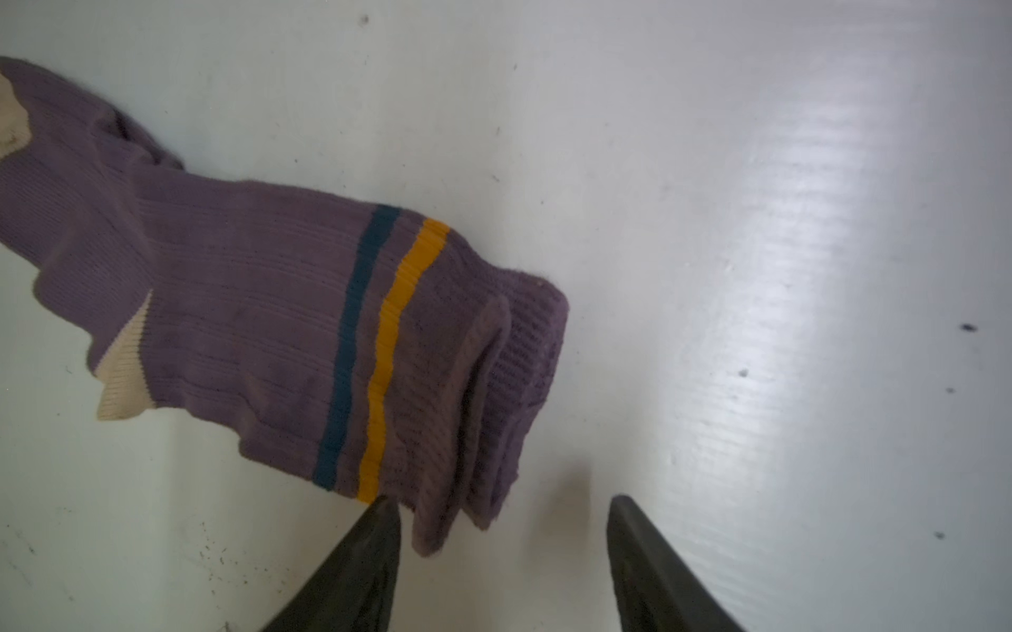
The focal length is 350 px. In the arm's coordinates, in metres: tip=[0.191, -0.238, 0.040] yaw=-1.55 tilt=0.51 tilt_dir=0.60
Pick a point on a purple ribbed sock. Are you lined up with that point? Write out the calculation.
Purple ribbed sock: pixel (293, 312)
Spot straight below the gripper: (527, 467)
Offset right in the image ≈ -0.088 m
Offset up in the image ≈ 0.050 m
Image right, in the arm's axes = (cos(yaw), sin(yaw)) = (cos(-1.55), sin(-1.55)) = (0.021, -1.000)
Image up, in the arm's axes = (-sin(yaw), cos(yaw)) = (1.000, 0.021)
Move = offset right × image right + offset up × image up = -0.088 × (0.021, -1.000) + 0.050 × (1.000, 0.021) = (0.048, 0.089) m
Target = tip + move = (0.191, -0.238) + (0.048, 0.089) = (0.239, -0.149) m
Length of the move = √(0.048² + 0.089²) = 0.101 m
Lined up (within 0.02 m)? 0.101 ≥ 0.02, so no
